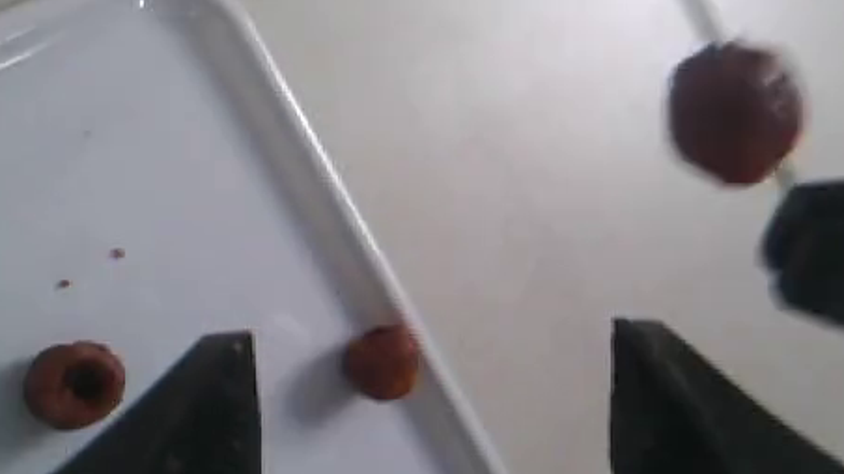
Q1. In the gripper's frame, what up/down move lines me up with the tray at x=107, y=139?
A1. 2.3 centimetres down

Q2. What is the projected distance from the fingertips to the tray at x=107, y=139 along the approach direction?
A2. 15.9 centimetres

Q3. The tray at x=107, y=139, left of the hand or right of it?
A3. left

